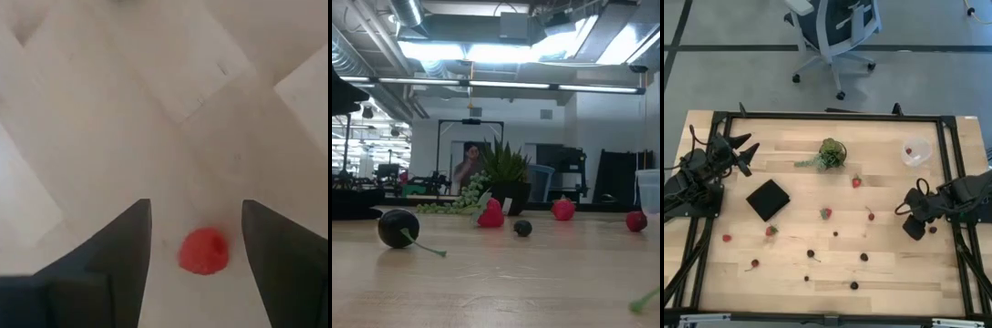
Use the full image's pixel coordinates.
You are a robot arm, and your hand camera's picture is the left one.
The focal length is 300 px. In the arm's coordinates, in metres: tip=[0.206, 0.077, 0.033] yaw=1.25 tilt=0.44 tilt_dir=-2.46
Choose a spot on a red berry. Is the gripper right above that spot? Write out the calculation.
Red berry: pixel (203, 252)
Where the gripper would land: (222, 195)
Gap right in the picture ≈ -0.006 m
Gap up in the picture ≈ -0.026 m
Picture right, in the arm's axes = (cos(yaw), sin(yaw)) = (cos(1.25), sin(1.25)) = (0.315, 0.949)
Picture up, in the arm's axes = (-sin(yaw), cos(yaw)) = (-0.949, 0.315)
Move = gap right * picture right + gap up * picture up = -0.006 * (0.315, 0.949) + (-0.026) * (-0.949, 0.315) = (0.023, -0.014) m
Goal = tip + move = (0.206, 0.077) + (0.023, -0.014) = (0.229, 0.063) m
Length of the move = sqrt(0.023^2 + (-0.014)^2) = 0.027 m
Lined up (within 0.02 m)? 0.027 >= 0.02, so no
